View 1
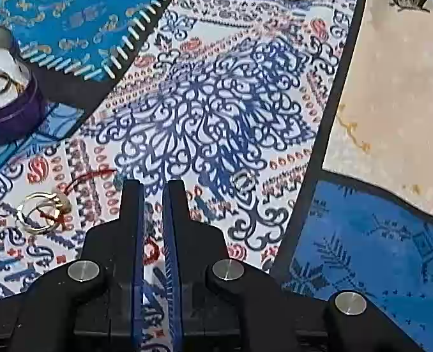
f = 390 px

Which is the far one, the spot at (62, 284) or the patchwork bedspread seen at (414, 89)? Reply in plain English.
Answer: In terms of distance to the camera, between the spot at (62, 284) and the patchwork bedspread seen at (414, 89) the larger belongs to the patchwork bedspread seen at (414, 89).
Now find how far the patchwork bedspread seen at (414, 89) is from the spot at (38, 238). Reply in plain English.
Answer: The vector from the spot at (38, 238) to the patchwork bedspread seen at (414, 89) has a length of 25.4 cm.
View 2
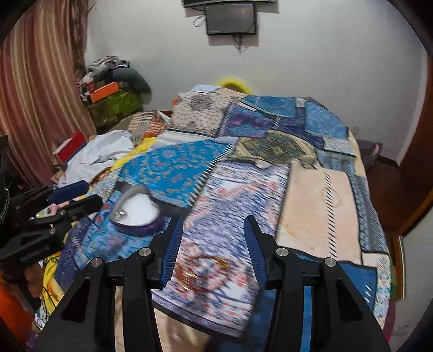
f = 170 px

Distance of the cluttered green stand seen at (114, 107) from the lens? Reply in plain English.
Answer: The cluttered green stand seen at (114, 107) lies at roughly 129.1 cm from the camera.
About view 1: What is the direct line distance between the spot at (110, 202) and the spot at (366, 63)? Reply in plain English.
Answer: The distance separating the spot at (110, 202) and the spot at (366, 63) is roughly 18.6 cm.
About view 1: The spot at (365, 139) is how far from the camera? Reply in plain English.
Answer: As far as I can tell, the spot at (365, 139) is 21.8 cm from the camera.
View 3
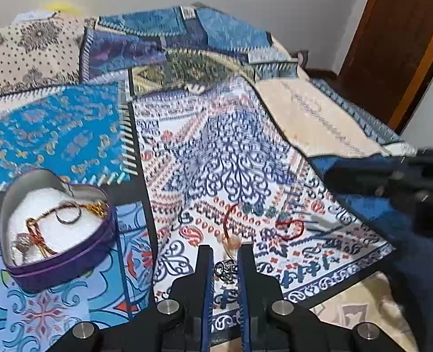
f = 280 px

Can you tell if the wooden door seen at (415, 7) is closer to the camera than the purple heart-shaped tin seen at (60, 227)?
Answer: nope
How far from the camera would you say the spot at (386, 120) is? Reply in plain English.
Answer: The z-distance from the camera to the spot at (386, 120) is 168.6 cm.
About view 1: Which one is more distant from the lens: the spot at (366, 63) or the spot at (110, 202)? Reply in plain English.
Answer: Comparing the spot at (366, 63) with the spot at (110, 202), the object at greater depth is the spot at (366, 63).
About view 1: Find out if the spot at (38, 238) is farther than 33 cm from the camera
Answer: nope
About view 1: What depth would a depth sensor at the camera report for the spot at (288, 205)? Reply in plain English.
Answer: Looking through the camera, the spot at (288, 205) is about 18.8 cm away.
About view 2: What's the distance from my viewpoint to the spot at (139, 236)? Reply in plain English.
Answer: From where the picture was taken, the spot at (139, 236) is about 27.0 cm away.
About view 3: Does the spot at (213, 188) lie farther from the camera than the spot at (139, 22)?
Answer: nope
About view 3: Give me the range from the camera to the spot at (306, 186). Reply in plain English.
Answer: The spot at (306, 186) sits 23.8 cm from the camera.
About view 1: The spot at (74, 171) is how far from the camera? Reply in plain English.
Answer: The depth of the spot at (74, 171) is 19.8 cm.
